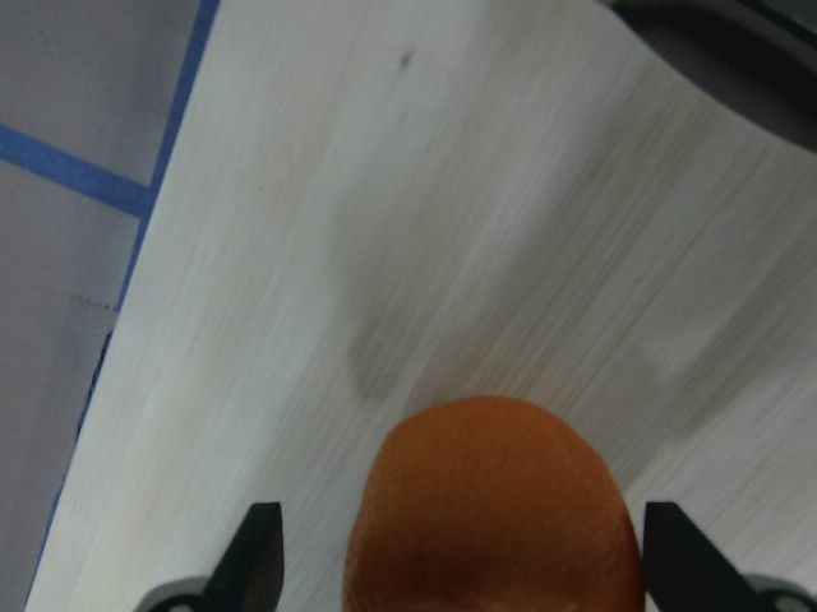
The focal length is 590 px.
the orange vert. offset from the gripper axis, wrist cam (meters; positive means down) = -0.019
lateral correction for the orange (meters; positive means right) = 0.005
